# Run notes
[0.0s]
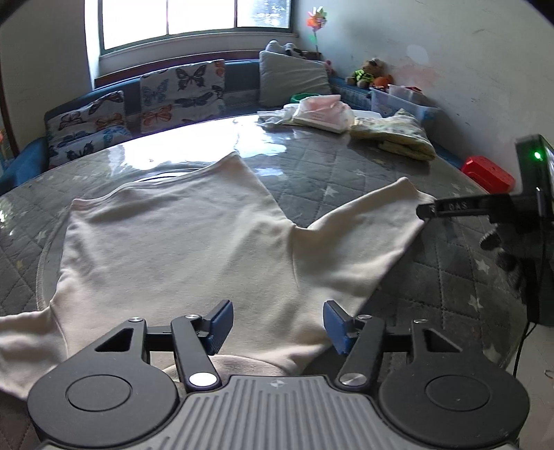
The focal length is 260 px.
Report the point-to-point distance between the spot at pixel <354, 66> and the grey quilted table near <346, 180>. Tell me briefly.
Around 2.075 meters, point to point.

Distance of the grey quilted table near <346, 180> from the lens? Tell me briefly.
0.372 meters or so.

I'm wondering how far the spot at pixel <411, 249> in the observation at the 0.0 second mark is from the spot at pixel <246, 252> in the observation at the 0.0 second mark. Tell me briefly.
It comes to 0.187 meters.

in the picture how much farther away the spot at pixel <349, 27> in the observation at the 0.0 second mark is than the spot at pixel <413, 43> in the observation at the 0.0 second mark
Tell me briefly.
The gap is 0.382 meters.

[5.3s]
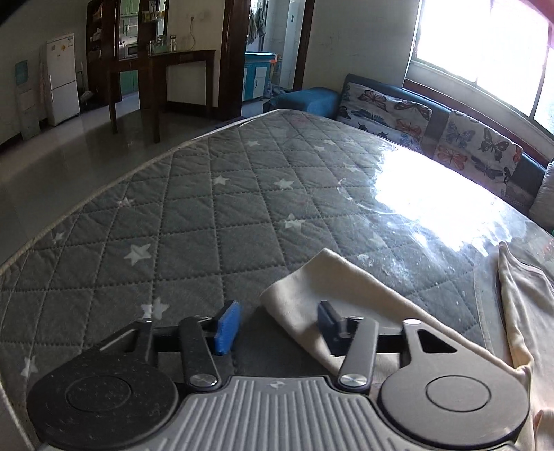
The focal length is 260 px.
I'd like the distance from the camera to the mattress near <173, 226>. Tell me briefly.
0.230 meters from the camera.

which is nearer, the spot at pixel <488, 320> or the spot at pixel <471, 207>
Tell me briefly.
That would be the spot at pixel <488, 320>.

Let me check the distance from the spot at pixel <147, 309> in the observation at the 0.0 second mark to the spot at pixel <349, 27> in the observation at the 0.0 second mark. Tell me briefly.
It comes to 2.485 meters.

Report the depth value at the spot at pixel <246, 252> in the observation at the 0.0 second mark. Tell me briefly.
0.254 meters, roughly.

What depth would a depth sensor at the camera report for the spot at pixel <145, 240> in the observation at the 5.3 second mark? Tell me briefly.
Depth: 0.213 meters.

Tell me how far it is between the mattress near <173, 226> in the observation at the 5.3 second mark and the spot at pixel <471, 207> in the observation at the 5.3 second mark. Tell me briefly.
Around 0.442 meters.

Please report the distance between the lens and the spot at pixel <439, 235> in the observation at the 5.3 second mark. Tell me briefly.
Estimated at 0.271 meters.

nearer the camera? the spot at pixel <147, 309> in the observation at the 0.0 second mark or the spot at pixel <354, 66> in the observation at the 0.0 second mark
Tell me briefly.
the spot at pixel <147, 309> in the observation at the 0.0 second mark

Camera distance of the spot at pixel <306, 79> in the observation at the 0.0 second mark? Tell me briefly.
Depth: 1.717 meters.

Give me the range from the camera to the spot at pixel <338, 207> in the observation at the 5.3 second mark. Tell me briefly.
I'd estimate 0.280 meters.

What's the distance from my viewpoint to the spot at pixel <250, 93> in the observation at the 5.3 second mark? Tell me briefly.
Maybe 2.837 meters.

